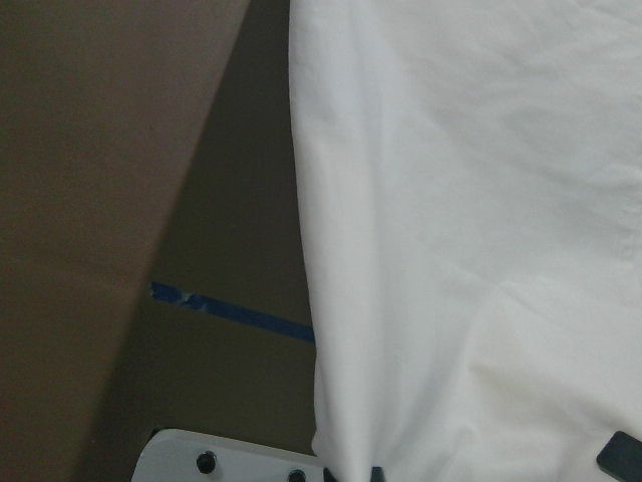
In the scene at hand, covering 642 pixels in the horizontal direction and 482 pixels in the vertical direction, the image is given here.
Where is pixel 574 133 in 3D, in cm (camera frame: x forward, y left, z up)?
(33.2, -18.0, 7.9)

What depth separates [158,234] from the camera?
0.911ft

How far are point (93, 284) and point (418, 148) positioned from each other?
0.215m

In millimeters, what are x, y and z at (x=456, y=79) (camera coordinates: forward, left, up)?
(308, -89, 108)

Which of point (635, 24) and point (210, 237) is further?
point (635, 24)

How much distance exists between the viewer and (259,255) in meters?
0.291

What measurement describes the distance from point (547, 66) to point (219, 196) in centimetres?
24.2

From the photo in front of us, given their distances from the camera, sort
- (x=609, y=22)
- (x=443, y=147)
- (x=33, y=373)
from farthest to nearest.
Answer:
(x=609, y=22) > (x=443, y=147) > (x=33, y=373)

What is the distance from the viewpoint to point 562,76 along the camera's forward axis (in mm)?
327

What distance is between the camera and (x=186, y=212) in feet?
0.919

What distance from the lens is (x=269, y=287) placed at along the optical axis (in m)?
0.293

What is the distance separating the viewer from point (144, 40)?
0.268 m

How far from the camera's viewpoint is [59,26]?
0.844ft

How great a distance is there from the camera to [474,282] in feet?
1.009

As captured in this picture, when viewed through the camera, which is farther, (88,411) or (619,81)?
(619,81)

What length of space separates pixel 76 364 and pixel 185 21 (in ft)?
0.688

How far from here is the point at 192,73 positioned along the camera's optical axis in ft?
0.903

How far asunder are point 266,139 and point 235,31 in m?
0.065

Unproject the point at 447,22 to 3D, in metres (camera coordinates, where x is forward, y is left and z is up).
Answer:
(0.303, -0.082, 0.144)

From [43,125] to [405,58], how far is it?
21.8 cm

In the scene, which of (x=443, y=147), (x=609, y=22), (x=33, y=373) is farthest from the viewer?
(x=609, y=22)

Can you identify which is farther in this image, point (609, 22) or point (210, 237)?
point (609, 22)

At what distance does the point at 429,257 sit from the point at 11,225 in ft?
0.806
